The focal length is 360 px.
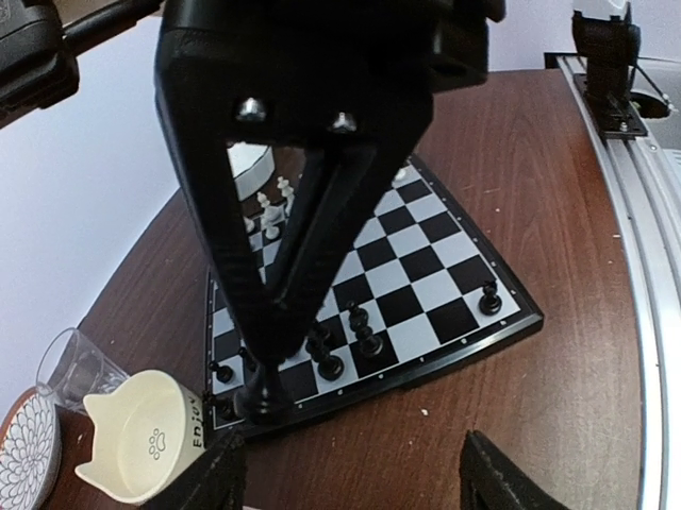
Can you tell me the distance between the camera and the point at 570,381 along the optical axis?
206 millimetres

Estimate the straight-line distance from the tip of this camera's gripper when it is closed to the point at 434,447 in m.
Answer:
0.15

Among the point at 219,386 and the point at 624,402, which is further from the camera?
the point at 219,386

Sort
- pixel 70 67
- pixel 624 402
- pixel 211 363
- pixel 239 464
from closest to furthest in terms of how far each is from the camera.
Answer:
1. pixel 70 67
2. pixel 239 464
3. pixel 624 402
4. pixel 211 363

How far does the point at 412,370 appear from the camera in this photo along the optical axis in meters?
0.24

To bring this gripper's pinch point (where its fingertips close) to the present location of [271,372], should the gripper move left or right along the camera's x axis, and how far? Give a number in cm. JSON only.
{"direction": "left", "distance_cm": 2.7}

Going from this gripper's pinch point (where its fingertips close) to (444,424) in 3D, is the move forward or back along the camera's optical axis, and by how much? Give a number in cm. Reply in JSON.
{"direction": "forward", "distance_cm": 12.8}

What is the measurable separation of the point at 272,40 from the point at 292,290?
0.06 meters

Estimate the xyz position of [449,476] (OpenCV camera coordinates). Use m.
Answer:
(0.063, 0.135, 0.196)

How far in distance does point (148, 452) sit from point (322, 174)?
1.029ft

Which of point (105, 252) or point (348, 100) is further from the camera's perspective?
point (105, 252)

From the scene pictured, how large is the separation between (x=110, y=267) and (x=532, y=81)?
2.598 ft

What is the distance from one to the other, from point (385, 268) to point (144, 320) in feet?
1.06

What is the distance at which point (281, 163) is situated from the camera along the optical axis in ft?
1.79

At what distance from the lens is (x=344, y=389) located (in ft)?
0.81

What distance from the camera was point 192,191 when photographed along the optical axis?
69 millimetres

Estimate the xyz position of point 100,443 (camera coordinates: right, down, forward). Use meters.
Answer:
(-0.240, 0.171, 0.257)

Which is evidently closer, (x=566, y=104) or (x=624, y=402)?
(x=624, y=402)

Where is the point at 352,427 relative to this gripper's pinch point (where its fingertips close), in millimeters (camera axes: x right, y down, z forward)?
(0, 64, 148)

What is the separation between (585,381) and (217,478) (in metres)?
0.23

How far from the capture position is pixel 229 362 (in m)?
0.30

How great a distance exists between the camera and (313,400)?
248 millimetres

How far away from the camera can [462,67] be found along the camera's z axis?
0.06 m

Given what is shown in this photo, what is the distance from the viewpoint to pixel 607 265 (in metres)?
0.25

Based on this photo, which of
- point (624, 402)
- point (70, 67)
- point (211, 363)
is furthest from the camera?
point (211, 363)

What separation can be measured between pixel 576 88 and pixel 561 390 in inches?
18.76

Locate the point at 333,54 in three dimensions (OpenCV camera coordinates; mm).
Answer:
(-4, -46, 69)
